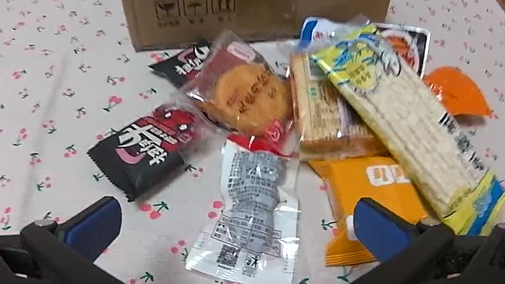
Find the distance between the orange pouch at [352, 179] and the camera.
207mm.

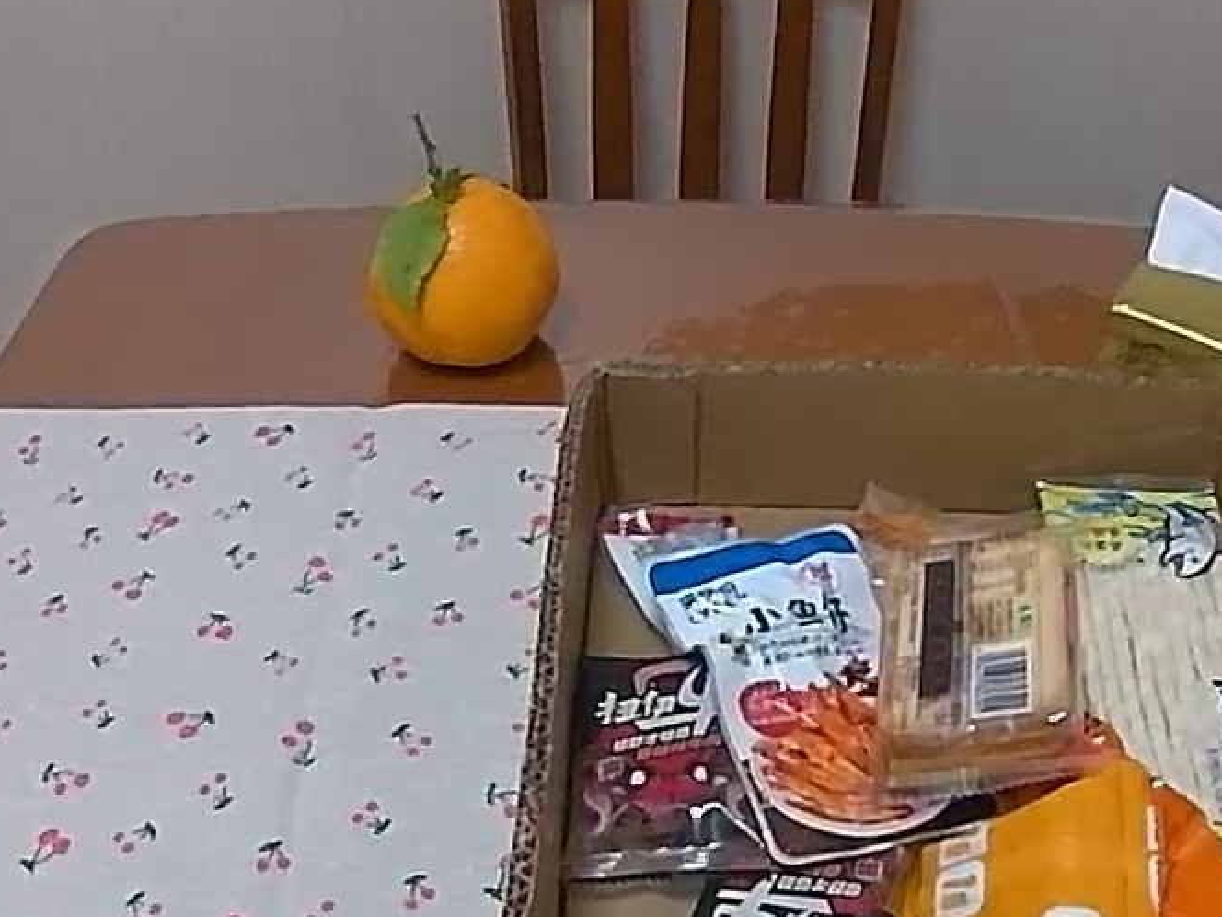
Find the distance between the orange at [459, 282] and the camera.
546mm.

